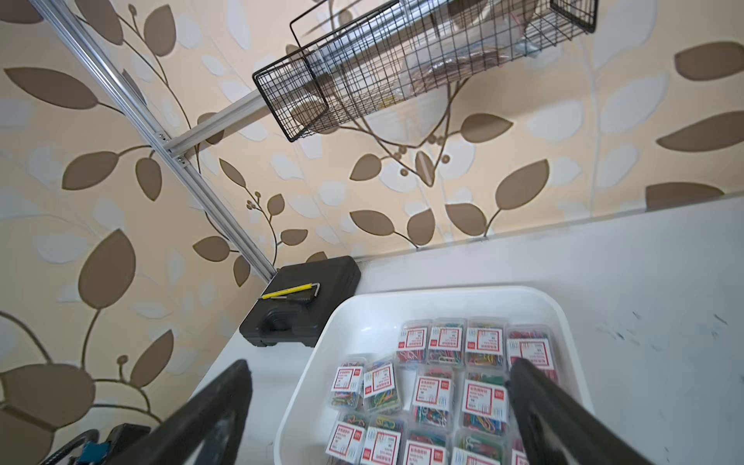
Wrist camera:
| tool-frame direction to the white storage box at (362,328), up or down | down |
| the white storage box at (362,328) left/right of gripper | left |
